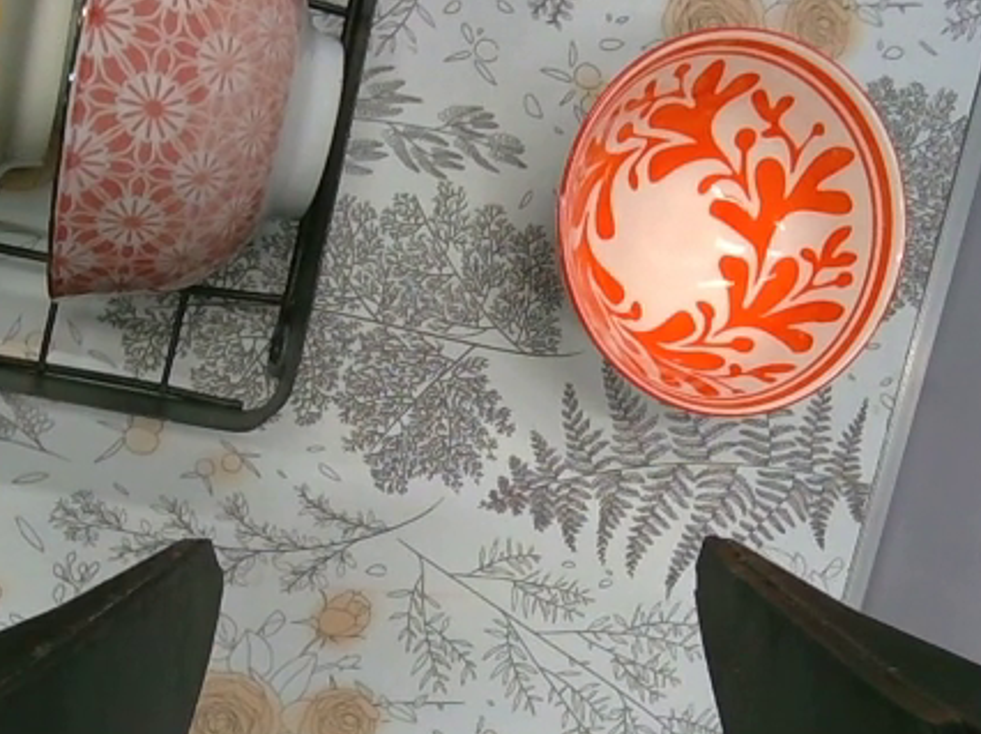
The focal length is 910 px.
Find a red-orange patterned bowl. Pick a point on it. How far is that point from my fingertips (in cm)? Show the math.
Where the fingertips would meet: pixel (455, 559), depth ≈ 14.9 cm
Red-orange patterned bowl: pixel (731, 192), depth ≈ 31.3 cm
Ahead = object depth − fingertip depth = 31.3 − 14.9 = 16.4 cm
Right of the fingertips ≈ 9.4 cm
Down from the fingertips ≈ -10.6 cm
Straight-line distance = √(ahead² + right² + down²) = √(16.4² + 9.4² + (-10.6)²) = 21.7 cm
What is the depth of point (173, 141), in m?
0.186
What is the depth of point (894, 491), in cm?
39.9
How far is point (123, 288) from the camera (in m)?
0.218
